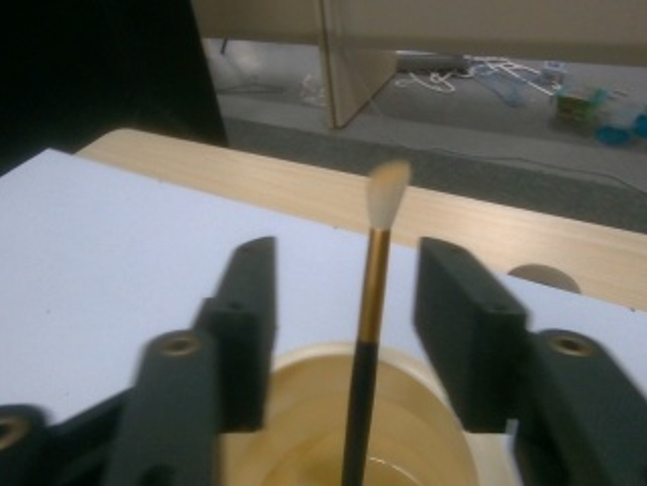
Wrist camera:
Find the depth of point x=591, y=335. No need to be exact. Say it as you would aloud.
Twenty-six centimetres.
Find the depth of the thin brush seen at x=371, y=304. No need to be exact. Say it as you would aloud.
Ten centimetres.
Find the depth of point x=591, y=241. No need to be exact. Say it as you would aloud.
Thirty-four centimetres.
Find the depth of point x=154, y=88. No need to be exact. Say it as you would aloud.
One hundred thirty-four centimetres.
Find the depth of point x=395, y=73. No need to be exact. Say it as you would aloud.
Two hundred nine centimetres.
Find the depth of point x=500, y=197. No need to be exact. Say it as you would aloud.
One hundred forty-two centimetres.
Report the depth value at point x=599, y=237. No need to be exact. Say it as you would aloud.
Thirty-four centimetres.
Quick one: depth of point x=87, y=357? No need to be exact. Say it as you would aloud.
Twenty-eight centimetres.
